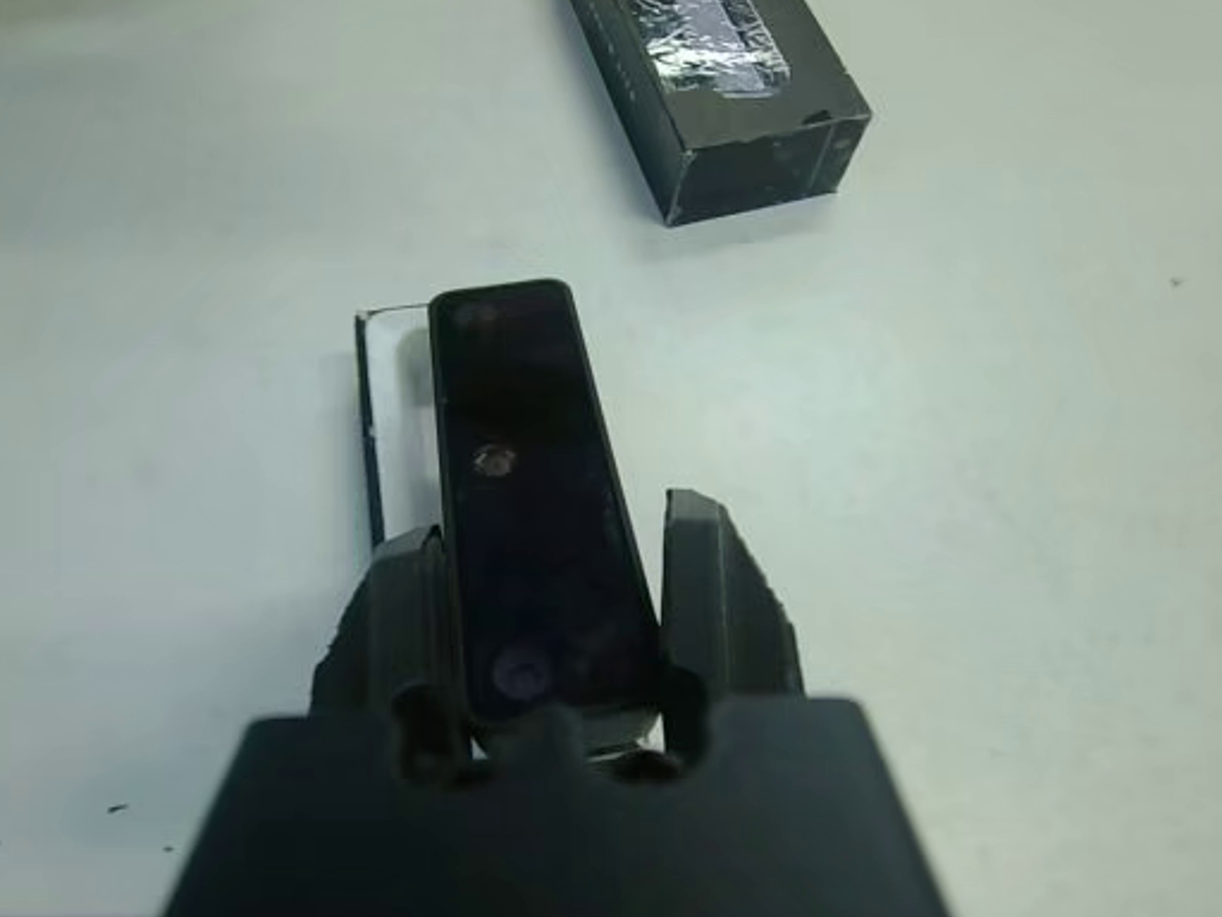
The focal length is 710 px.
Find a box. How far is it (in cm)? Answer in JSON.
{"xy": [743, 111], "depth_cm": 18.7}
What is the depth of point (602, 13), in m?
0.21
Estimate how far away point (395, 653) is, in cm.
8.4
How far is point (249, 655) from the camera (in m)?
0.16
